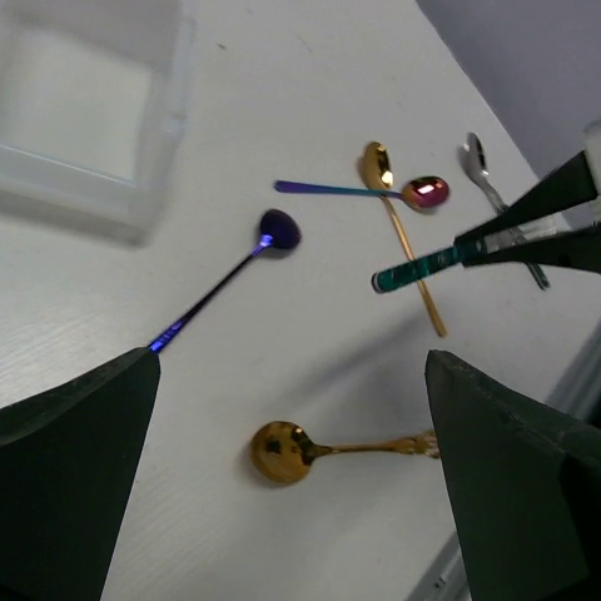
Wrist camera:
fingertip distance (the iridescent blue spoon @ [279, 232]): 10.7 inches
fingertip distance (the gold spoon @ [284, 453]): 7.7 inches
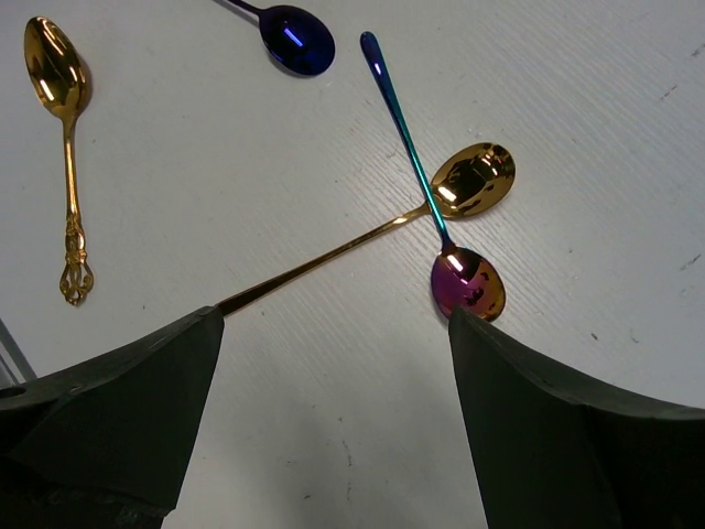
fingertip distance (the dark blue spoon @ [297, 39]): 8.8 inches
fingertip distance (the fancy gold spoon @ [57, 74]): 11.8 inches
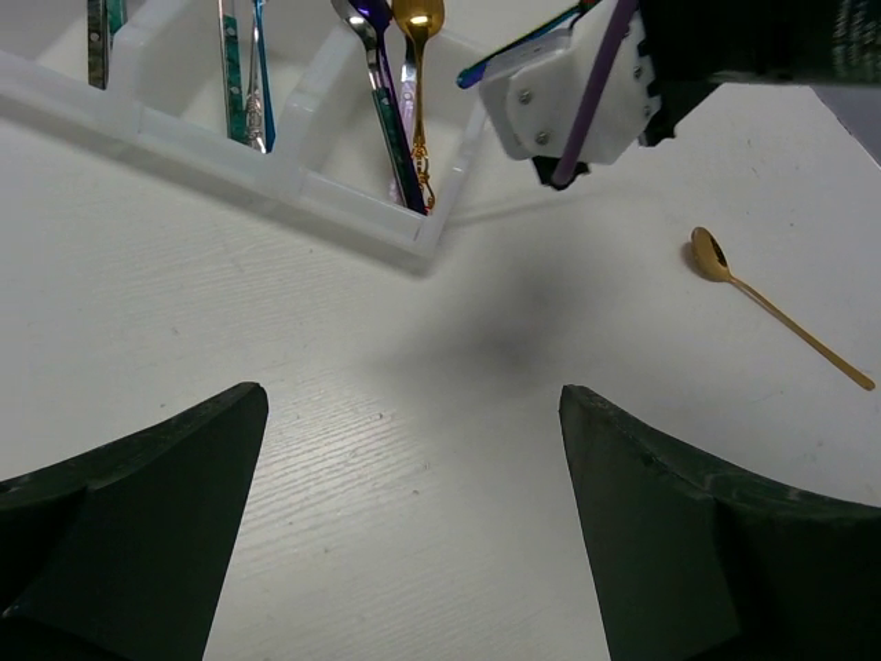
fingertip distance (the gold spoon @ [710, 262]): 16.8 inches
